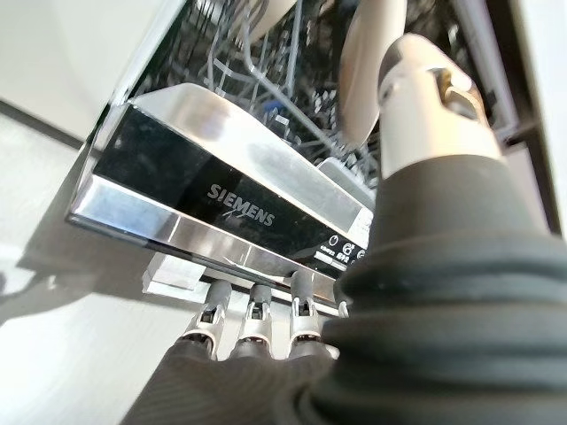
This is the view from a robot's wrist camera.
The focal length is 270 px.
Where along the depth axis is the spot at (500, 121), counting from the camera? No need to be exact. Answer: 0.42 m
